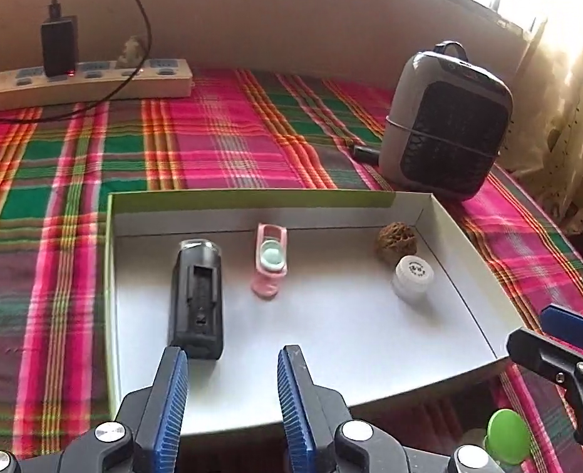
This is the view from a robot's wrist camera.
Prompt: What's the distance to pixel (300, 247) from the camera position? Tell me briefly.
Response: The distance from the camera to pixel (300, 247) is 262 millimeters.

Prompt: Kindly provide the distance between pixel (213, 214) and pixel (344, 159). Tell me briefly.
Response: Measured point to point, pixel (213, 214) and pixel (344, 159) are 180 millimeters apart.

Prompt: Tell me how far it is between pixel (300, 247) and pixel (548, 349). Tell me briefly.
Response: The actual distance between pixel (300, 247) and pixel (548, 349) is close to 170 millimeters.

